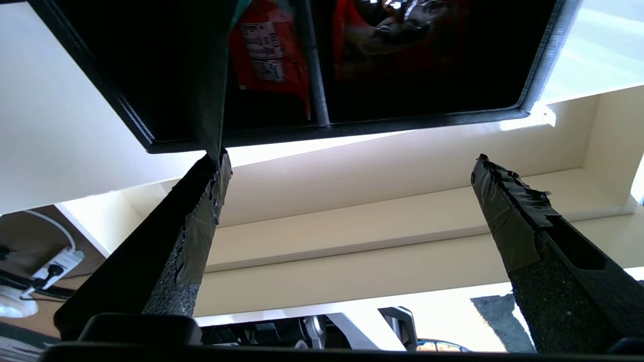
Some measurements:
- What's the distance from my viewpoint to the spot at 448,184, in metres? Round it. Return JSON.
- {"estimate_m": 0.36}
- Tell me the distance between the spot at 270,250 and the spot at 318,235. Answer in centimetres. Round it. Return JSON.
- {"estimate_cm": 6}
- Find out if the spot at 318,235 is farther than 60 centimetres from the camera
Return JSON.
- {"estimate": false}
